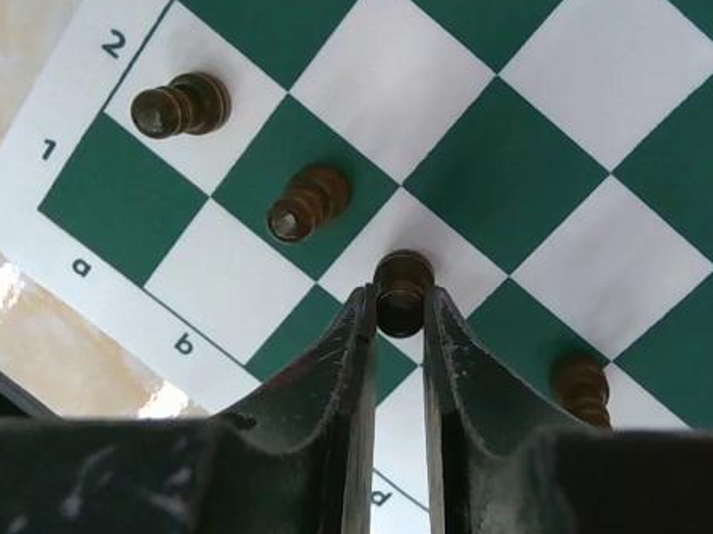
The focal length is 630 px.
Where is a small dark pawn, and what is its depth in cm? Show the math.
Pixel: (581, 389)
Endpoints: (552, 393), (608, 390)
Size in pixels = √((608 - 552)² + (393 - 390)²) = 56 px
Physical size ≈ 1.4 cm
Distance from the camera = focal length × physical size / size in pixels = 630 × 1.4 / 56 = 15.8 cm
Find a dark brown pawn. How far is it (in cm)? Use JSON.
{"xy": [190, 106], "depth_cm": 14.6}
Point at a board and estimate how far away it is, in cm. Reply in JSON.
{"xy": [605, 67], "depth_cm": 14.6}
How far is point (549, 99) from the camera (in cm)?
15.1
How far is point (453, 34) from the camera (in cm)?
14.9
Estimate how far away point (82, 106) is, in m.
0.167
